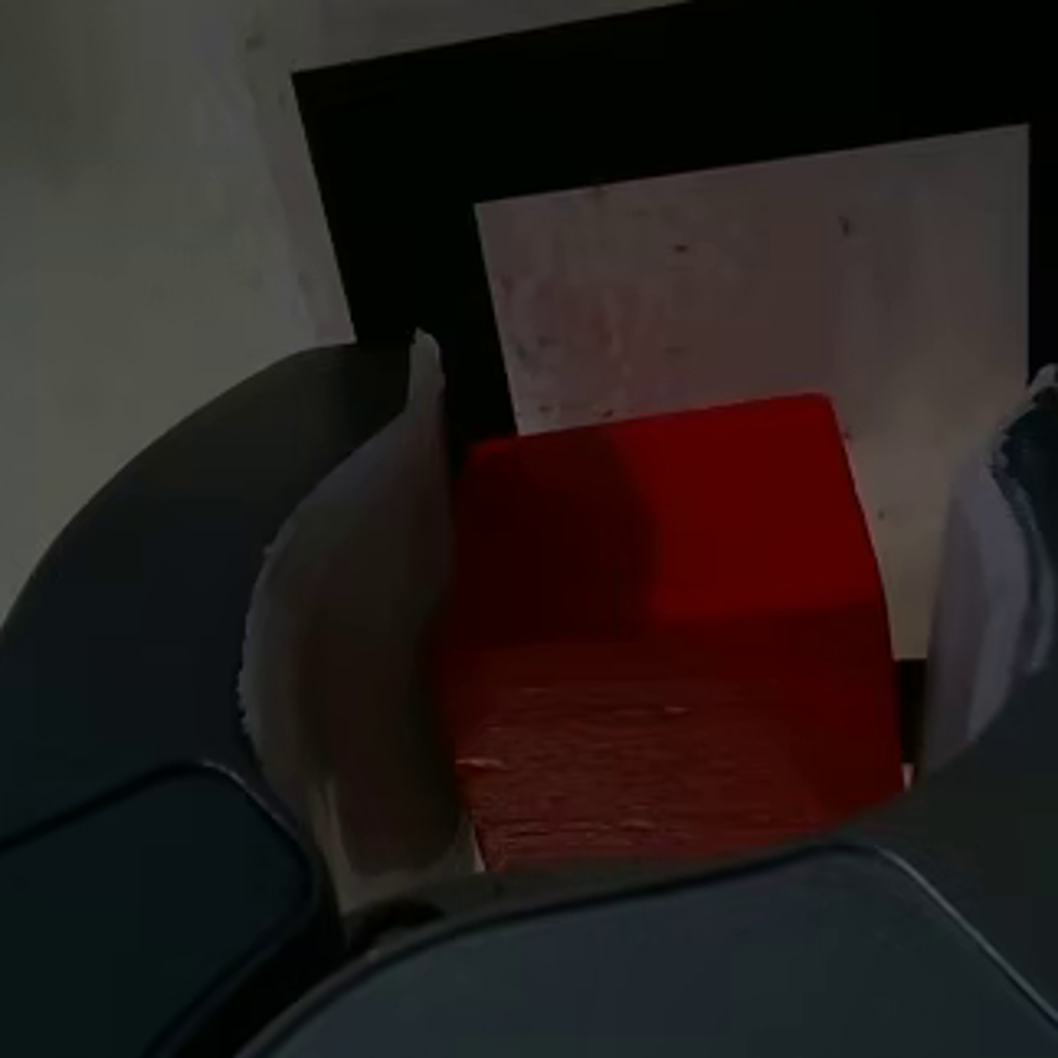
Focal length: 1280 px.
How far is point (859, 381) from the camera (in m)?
0.154
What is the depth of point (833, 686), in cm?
11.0
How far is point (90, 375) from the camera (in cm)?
17.2
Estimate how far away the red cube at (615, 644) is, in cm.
11.2
